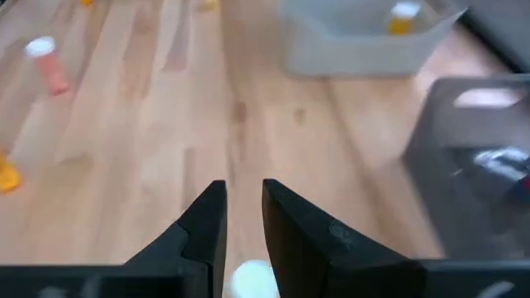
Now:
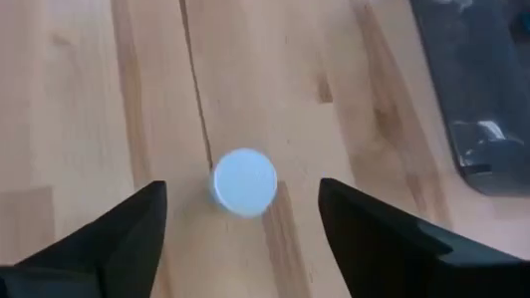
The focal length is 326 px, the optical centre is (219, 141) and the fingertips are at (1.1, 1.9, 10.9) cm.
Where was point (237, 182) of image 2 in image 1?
[252, 283]
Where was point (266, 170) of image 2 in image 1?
[270, 278]
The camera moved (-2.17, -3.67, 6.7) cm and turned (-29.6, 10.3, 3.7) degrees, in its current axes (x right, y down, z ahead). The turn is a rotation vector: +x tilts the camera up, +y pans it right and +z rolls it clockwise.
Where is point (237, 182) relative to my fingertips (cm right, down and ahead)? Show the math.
Match in image 1: (252, 283)
Lens distortion: small
Corrected for the turn = (252, 283) rotated by (29.6, -10.3, -3.7) degrees = (195, 106)
Parallax in y = 106 − 182 = -76 px
Pixels from centre = 106 − 141 = -35 px
Depth = (focal length × move down − pixels from centre × move ahead) / parallax = (326 × (-3.67) − (-35) × 6.7) / (-76) = (-1196.42 − (-234.5)) / (-76) = -961.92 / (-76) = 12.7 cm
Right of the camera = (x − centre x) × depth / focal length = (237 − 219) × 12.7 / 326 = 0.7 cm
Down from the camera = (y − centre y) × depth / focal length = (182 − 141) × 12.7 / 326 = 1.6 cm
Offset = (right, down, depth) − fingertips = (0.7, 1.6, 12.7) − (1.1, 1.9, 10.9) = (-0.4, -0.3, 1.8) cm
Between the fingers? no
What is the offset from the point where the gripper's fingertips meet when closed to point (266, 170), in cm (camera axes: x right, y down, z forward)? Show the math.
Match in image 1: (270, 278)
Lens distortion: small
Corrected for the turn = (270, 278) rotated by (29.6, -10.3, -3.7) degrees = (211, 100)
Parallax in y = 100 − 170 = -70 px
Pixels from centre = 100 − 141 = -41 px
Depth = (focal length × move down − pixels from centre × move ahead) / parallax = (326 × (-3.67) − (-41) × 6.7) / (-70) = (-1196.42 − (-274.7)) / (-70) = -921.72 / (-70) = 13.2 cm
Right of the camera = (x − centre x) × depth / focal length = (266 − 219) × 13.2 / 326 = 1.9 cm
Down from the camera = (y − centre y) × depth / focal length = (170 − 141) × 13.2 / 326 = 1.2 cm
Offset = (right, down, depth) − fingertips = (1.9, 1.2, 13.2) − (1.1, 1.9, 10.9) = (0.8, -0.7, 2.3) cm
Between the fingers? no
